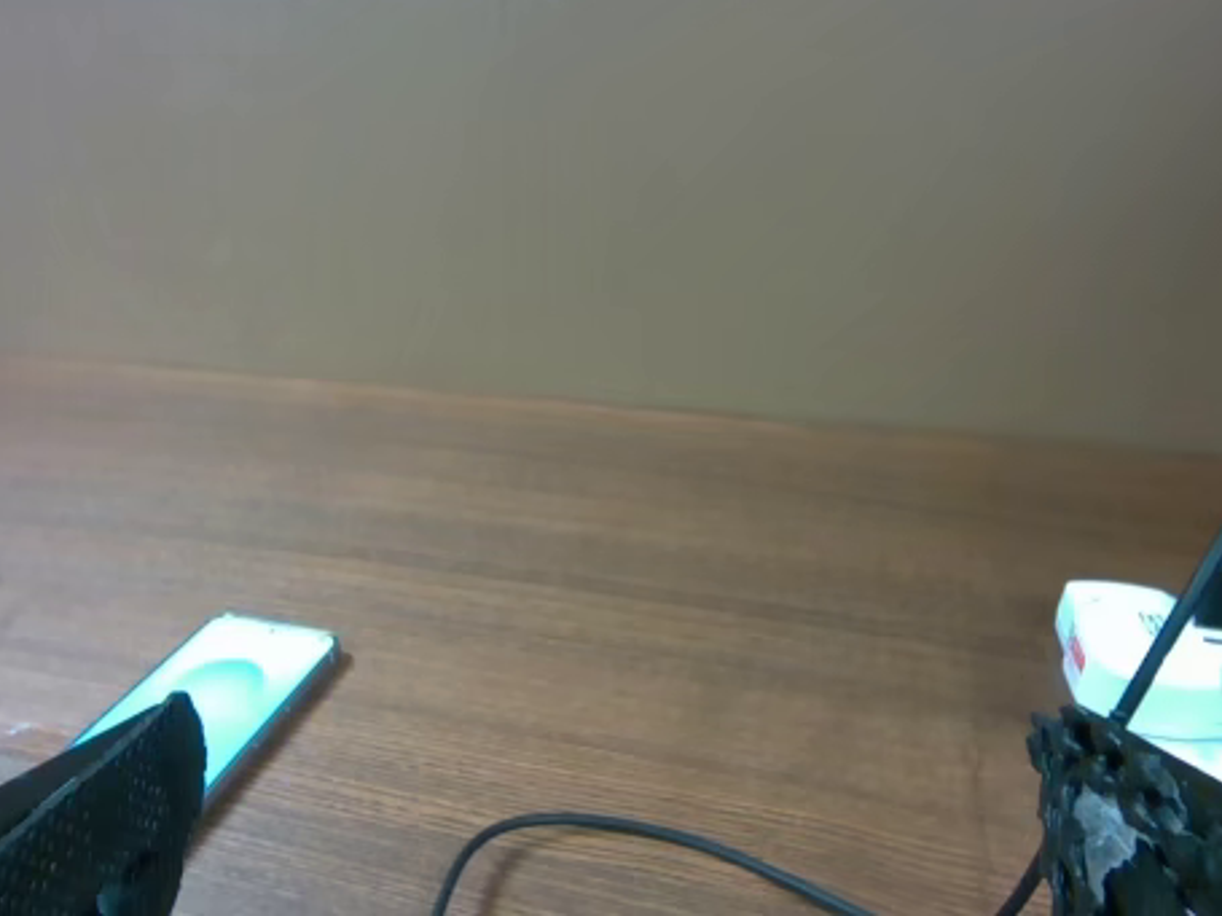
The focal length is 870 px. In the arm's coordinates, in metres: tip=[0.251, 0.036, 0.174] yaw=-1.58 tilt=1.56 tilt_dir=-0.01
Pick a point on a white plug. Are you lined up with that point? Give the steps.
White plug: pixel (1220, 691)
Going straight down, the gripper lands: below the picture
Offset right in the picture ≈ 0.209 m
Offset up in the picture ≈ 0.166 m
Picture right, in the arm's axes = (cos(yaw), sin(yaw)) = (cos(-1.58), sin(-1.58)) = (-0.009, -1.000)
Picture up, in the arm's axes = (-sin(yaw), cos(yaw)) = (1.000, -0.009)
Move = offset right × picture right + offset up × picture up = 0.209 × (-0.009, -1.000) + 0.166 × (1.000, -0.009) = (0.164, -0.210) m
New position = tip + move = (0.251, 0.036) + (0.164, -0.210) = (0.415, -0.174) m
Distance to move = √(0.164² + (-0.210)²) = 0.266 m
Lined up (within 0.02 m)? 0.266 ≥ 0.02, so no
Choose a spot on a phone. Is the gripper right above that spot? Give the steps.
Phone: pixel (248, 664)
Going straight down, the gripper lands: below the picture
Offset right in the picture ≈ -0.162 m
Offset up in the picture ≈ 0.223 m
Picture right, in the arm's axes = (cos(yaw), sin(yaw)) = (cos(-1.58), sin(-1.58)) = (-0.009, -1.000)
Picture up, in the arm's axes = (-sin(yaw), cos(yaw)) = (1.000, -0.009)
Move = offset right × picture right + offset up × picture up = -0.162 × (-0.009, -1.000) + 0.223 × (1.000, -0.009) = (0.224, 0.160) m
New position = tip + move = (0.251, 0.036) + (0.224, 0.160) = (0.475, 0.196) m
Distance to move = √(0.224² + 0.160²) = 0.275 m
Lined up (within 0.02 m)? 0.275 ≥ 0.02, so no
